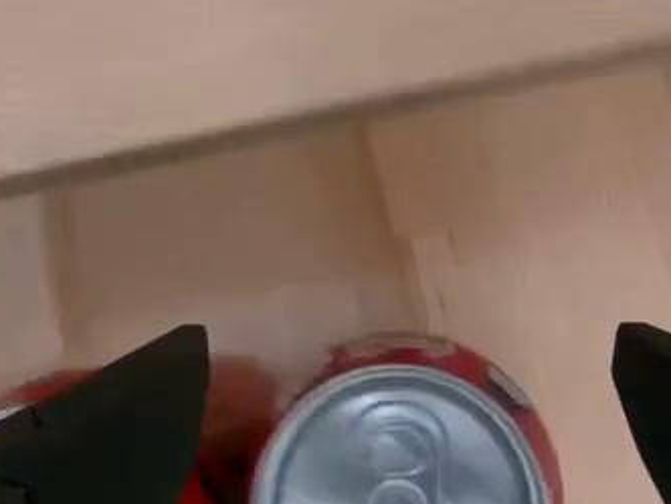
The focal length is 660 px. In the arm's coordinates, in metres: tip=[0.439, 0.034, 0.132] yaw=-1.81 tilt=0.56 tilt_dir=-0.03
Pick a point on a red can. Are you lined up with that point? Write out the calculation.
Red can: at (403, 462)
Where the gripper would land: (421, 346)
Error right in the picture ≈ -0.004 m
Error up in the picture ≈ -0.023 m
Picture right, in the arm's axes = (cos(yaw), sin(yaw)) = (cos(-1.81), sin(-1.81)) = (-0.237, -0.972)
Picture up, in the arm's axes = (-sin(yaw), cos(yaw)) = (0.972, -0.237)
Move = error right × picture right + error up × picture up = -0.004 × (-0.237, -0.972) + (-0.023) × (0.972, -0.237) = (-0.021, 0.009) m
New position = tip + move = (0.439, 0.034) + (-0.021, 0.009) = (0.418, 0.043) m
Distance to move = √((-0.021)² + 0.009²) = 0.023 m
Lined up (within 0.02 m)? 0.023 ≥ 0.02, so no
